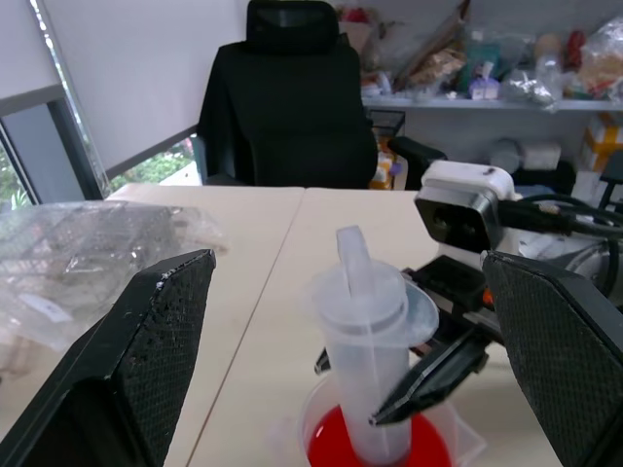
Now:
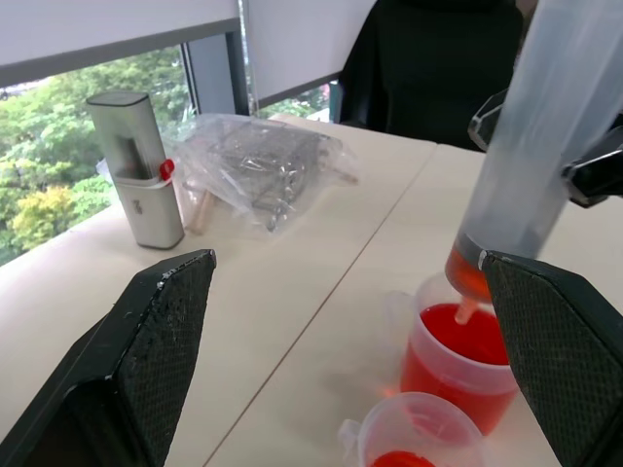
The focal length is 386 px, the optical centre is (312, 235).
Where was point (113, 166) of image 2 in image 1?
out of view
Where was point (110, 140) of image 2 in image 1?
out of view
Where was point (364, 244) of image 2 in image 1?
[243, 331]
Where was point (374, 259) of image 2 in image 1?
[257, 348]
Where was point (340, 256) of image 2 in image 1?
[216, 355]
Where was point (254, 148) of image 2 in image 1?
[83, 244]
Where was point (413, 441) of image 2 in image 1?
out of view
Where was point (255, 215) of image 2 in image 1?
hidden
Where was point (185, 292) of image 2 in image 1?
on the gripper
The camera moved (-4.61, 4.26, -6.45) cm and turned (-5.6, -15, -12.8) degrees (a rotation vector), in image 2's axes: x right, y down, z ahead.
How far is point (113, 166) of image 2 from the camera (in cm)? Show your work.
Match in image 1: out of view, so can't triangulate
Depth ≈ 43.2 cm
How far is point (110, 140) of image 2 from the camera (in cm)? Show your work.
Match in image 1: out of view, so can't triangulate
Depth ≈ 41.1 cm
